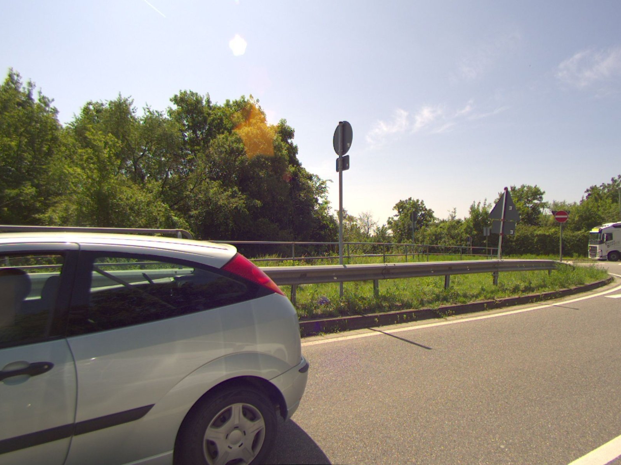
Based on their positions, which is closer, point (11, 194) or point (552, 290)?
point (552, 290)

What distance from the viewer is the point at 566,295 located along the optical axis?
965cm

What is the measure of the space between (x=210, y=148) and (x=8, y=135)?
10551mm

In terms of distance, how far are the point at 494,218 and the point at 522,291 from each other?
1895 millimetres

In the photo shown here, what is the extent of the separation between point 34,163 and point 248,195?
1024cm

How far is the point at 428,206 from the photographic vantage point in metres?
66.2

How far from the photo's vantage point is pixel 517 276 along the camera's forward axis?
1130 centimetres

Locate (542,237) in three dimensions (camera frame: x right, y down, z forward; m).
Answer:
(28.97, 0.62, 48.32)

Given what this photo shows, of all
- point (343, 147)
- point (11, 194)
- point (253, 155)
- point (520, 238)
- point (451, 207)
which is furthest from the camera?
point (451, 207)

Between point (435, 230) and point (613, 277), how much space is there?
44.0 m

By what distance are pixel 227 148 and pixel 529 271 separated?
16.8 meters

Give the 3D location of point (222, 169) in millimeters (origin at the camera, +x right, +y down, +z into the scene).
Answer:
(-5375, -3676, 23120)

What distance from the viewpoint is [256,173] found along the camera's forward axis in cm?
2320

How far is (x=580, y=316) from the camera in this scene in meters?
7.15

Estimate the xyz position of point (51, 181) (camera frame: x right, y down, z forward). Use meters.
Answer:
(-12.56, -2.38, 18.33)

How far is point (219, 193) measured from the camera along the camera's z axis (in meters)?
19.7

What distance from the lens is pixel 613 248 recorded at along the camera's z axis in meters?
39.7

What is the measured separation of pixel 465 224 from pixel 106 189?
48682 millimetres

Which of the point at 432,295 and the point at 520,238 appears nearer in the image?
the point at 432,295

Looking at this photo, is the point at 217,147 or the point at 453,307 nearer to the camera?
the point at 453,307

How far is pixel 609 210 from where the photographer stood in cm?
4614

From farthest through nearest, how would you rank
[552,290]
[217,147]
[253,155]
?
[253,155] > [217,147] > [552,290]

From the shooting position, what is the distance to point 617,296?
378 inches
